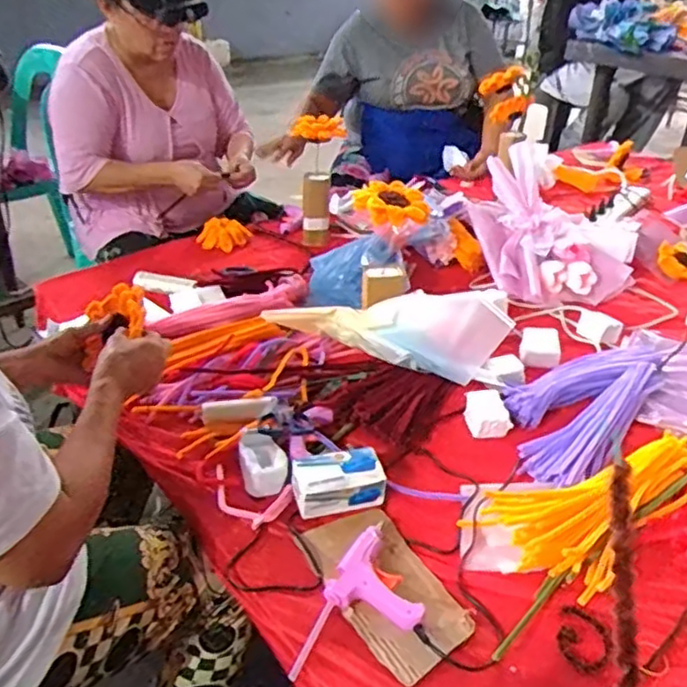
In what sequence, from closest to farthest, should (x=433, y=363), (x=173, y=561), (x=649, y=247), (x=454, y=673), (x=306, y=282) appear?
(x=454, y=673)
(x=173, y=561)
(x=433, y=363)
(x=306, y=282)
(x=649, y=247)

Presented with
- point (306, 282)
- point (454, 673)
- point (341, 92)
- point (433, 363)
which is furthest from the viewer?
point (341, 92)

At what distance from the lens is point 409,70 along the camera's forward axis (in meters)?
1.942

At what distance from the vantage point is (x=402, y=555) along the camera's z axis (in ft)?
2.551

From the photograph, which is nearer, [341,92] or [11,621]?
[11,621]

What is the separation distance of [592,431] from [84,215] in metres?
1.283

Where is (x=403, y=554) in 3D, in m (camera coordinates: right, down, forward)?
(0.071, 0.247, 0.781)

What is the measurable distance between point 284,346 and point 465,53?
4.403 ft

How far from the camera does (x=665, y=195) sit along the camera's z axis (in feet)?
6.121

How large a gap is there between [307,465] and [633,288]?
811 mm

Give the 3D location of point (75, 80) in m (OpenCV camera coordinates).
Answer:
(-0.602, -0.590, 1.497)

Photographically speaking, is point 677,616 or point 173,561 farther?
point 173,561

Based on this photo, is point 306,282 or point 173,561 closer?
point 173,561

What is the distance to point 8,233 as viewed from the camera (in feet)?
7.331

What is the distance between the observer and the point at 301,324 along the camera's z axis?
1138 mm

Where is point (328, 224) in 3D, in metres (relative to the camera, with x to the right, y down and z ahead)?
(-0.035, -0.272, 1.519)

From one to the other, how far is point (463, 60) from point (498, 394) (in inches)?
54.04

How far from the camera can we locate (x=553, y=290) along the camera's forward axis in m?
1.276

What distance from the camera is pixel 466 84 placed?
2020 mm

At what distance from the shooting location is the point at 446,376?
3.155 feet

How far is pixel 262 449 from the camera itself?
0.897 m

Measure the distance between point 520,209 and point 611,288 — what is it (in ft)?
0.823

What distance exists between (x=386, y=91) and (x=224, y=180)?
2.350ft
